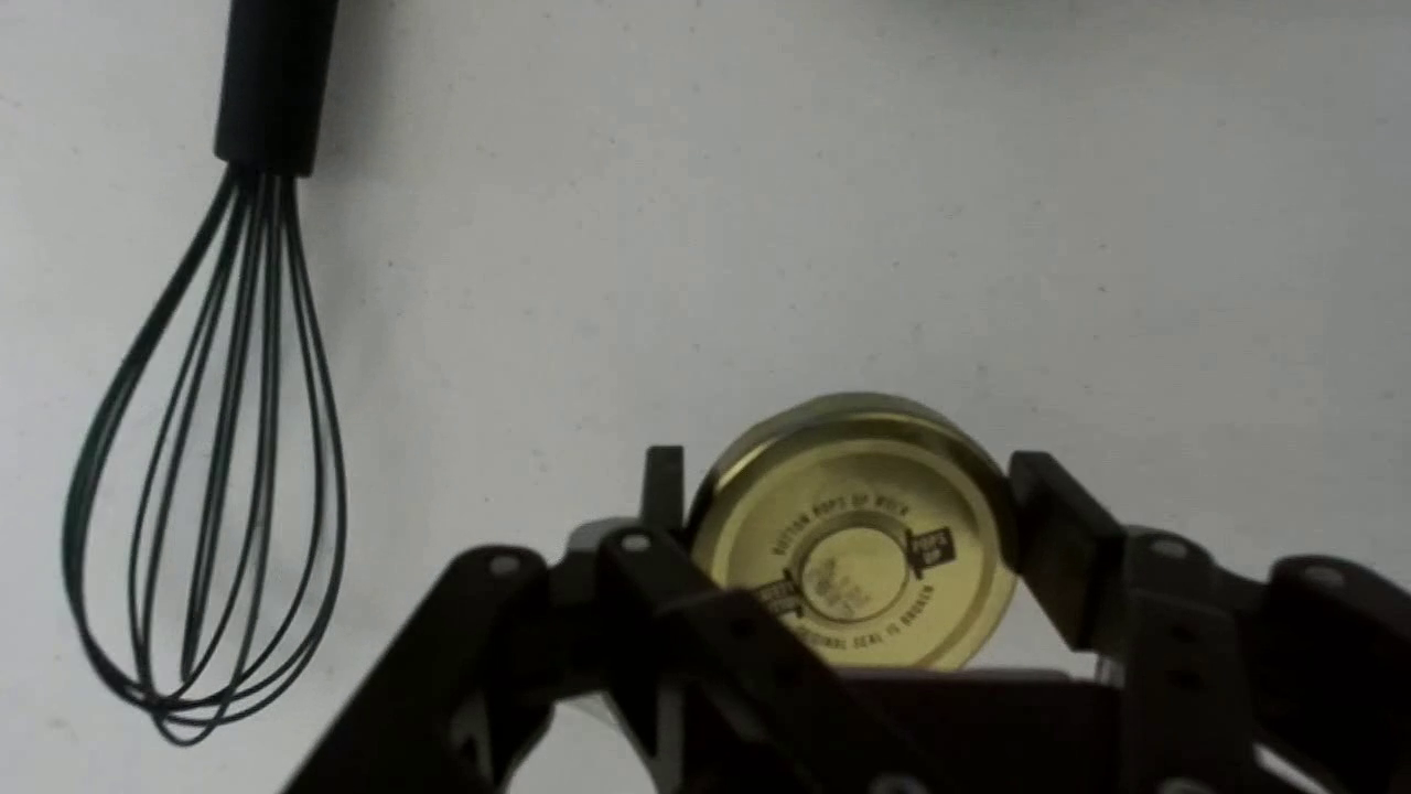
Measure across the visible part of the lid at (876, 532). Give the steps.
Actual span ≈ 6.5 cm
Opposite edges: (742, 436), (1000, 621)
Apparent span = √((1000 − 742)² + (621 − 436)²) = 317 px
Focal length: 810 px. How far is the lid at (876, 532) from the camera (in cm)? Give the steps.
Depth = focal length × actual span / apparent span = 810 × 6.5 / 317 = 16.6 cm
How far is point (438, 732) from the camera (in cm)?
8.3
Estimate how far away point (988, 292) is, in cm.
21.5
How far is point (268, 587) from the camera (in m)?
0.233
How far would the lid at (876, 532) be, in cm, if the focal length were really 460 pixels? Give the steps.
Depth = focal length × actual span / apparent span = 460 × 6.5 / 317 = 9.4 cm
